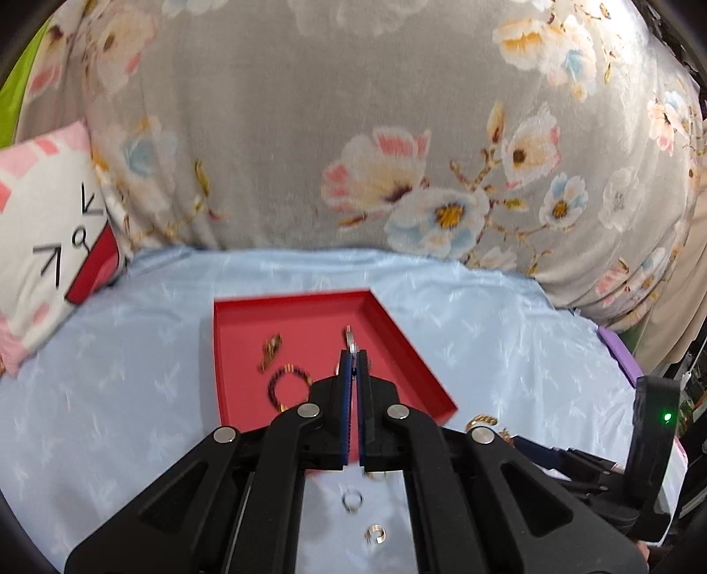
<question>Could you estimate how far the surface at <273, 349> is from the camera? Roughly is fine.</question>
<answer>I'd estimate 341 mm.</answer>
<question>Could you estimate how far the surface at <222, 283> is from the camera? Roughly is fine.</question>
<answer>I'd estimate 415 mm.</answer>
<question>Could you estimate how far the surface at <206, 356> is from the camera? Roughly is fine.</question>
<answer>I'd estimate 313 mm.</answer>
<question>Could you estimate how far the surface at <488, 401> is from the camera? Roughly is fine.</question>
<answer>I'd estimate 334 mm.</answer>
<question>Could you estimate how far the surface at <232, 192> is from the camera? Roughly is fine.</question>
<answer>I'd estimate 425 mm.</answer>
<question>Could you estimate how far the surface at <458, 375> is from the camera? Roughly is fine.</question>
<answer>I'd estimate 373 mm.</answer>
